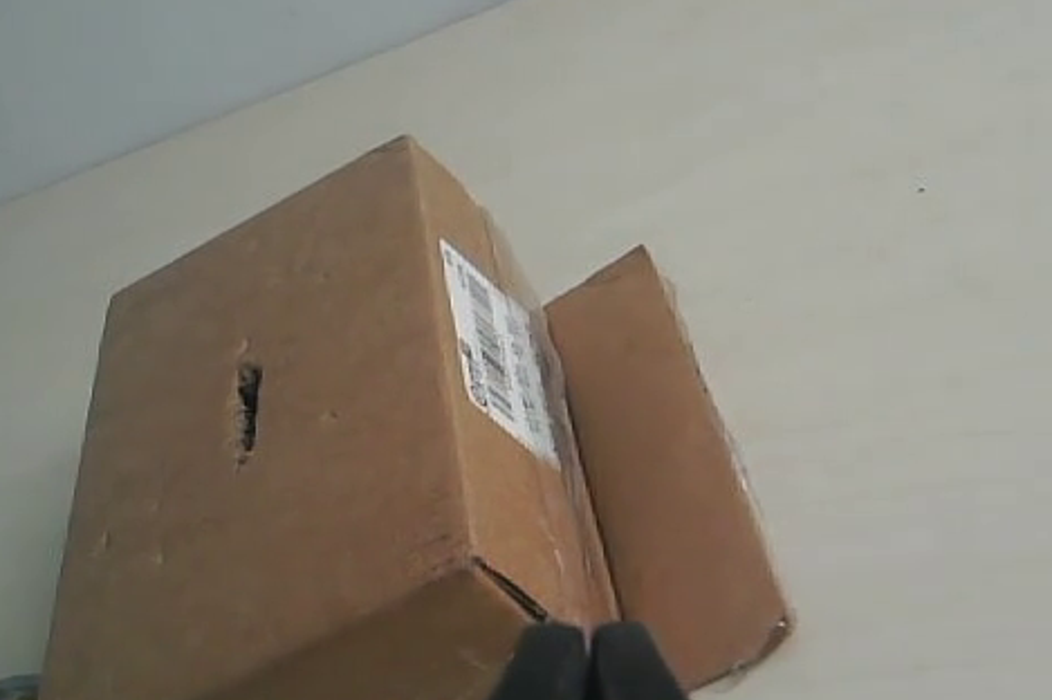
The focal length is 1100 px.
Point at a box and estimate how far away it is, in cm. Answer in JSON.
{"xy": [339, 492], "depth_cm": 29.3}
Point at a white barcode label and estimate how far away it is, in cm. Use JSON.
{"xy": [492, 339], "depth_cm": 34.3}
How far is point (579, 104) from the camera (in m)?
0.544
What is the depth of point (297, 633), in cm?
27.0
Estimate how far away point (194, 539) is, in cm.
30.9
